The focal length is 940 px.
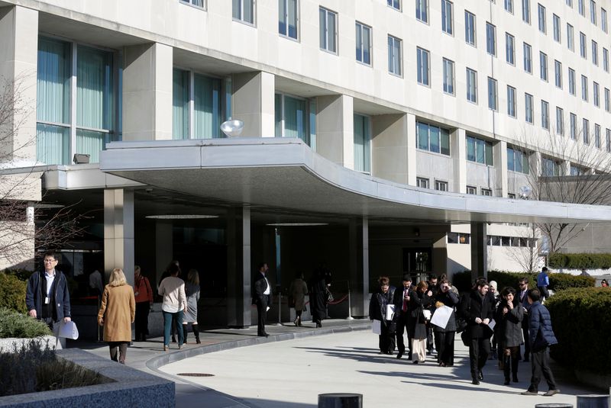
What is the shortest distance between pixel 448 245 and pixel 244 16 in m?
17.5

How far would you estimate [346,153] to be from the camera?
37.4 meters

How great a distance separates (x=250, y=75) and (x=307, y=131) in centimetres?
538

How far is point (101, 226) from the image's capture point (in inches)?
1312

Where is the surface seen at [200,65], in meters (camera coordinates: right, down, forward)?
(-3.48, -4.58, 31.17)

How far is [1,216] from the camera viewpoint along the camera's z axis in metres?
19.3

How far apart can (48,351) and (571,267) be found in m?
51.5

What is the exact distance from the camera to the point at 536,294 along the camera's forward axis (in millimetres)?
15805

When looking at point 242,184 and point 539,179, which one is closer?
point 242,184

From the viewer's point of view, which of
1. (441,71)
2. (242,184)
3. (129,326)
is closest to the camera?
(129,326)

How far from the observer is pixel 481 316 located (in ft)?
55.7

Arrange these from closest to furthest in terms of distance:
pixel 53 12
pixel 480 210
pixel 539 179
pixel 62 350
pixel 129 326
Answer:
pixel 62 350
pixel 129 326
pixel 53 12
pixel 480 210
pixel 539 179

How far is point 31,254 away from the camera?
65.5 ft

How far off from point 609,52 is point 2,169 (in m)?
59.6

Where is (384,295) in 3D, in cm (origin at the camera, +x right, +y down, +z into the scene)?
(182, 211, 2162)

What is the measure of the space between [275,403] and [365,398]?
1579 mm

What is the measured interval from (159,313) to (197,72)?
10.9 m

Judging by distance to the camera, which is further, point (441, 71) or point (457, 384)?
point (441, 71)

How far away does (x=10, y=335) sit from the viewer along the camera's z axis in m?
14.5

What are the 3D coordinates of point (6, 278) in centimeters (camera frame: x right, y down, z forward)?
(-595, 149, 1870)

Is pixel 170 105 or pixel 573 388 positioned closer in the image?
pixel 573 388

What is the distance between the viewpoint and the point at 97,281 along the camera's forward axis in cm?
2441

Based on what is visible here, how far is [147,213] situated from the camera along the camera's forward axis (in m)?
30.6
